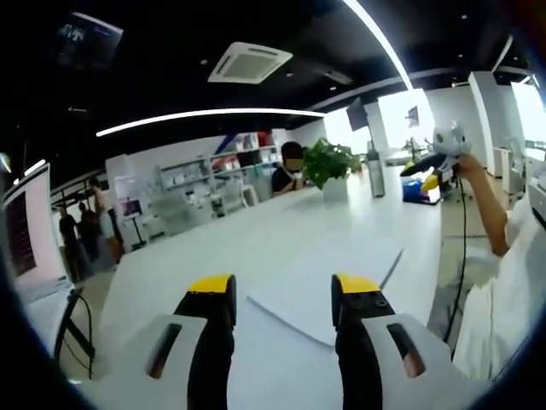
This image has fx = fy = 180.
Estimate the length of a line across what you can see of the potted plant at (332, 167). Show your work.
Real size ≈ 27.1 cm
Edge pixels: (314, 145), (346, 184)
Size in pixels = √((346 − 314)² + (184 − 145)²) = 50 px
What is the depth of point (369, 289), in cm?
8.0
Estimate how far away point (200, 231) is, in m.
0.986
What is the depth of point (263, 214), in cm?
103.4
